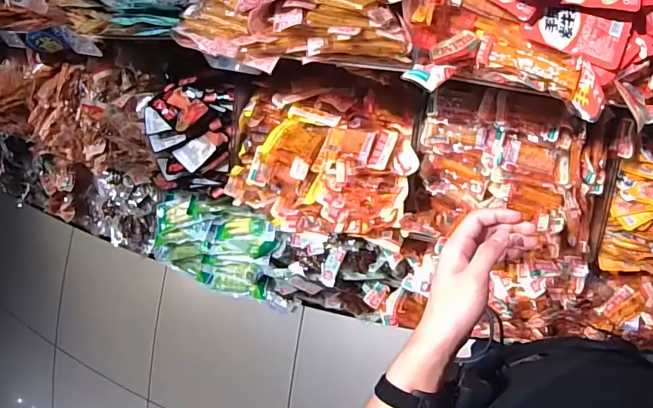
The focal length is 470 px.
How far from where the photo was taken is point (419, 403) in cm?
39.8

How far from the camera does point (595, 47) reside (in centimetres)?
38.2

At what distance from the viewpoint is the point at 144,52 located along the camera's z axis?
81.2 cm

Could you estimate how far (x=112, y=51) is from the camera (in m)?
0.807

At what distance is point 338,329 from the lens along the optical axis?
62.35 inches

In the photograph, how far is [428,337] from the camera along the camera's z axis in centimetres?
39.4

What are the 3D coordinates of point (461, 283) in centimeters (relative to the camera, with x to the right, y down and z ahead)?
(11.2, 6.9, 38.2)

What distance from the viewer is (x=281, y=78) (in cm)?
72.5

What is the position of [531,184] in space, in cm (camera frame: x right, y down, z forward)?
(30.0, -2.6, 64.1)

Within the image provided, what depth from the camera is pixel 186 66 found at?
2.600ft

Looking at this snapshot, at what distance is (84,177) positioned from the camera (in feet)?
3.845

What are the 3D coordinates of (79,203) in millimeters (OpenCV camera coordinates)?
(-709, 26, 1186)
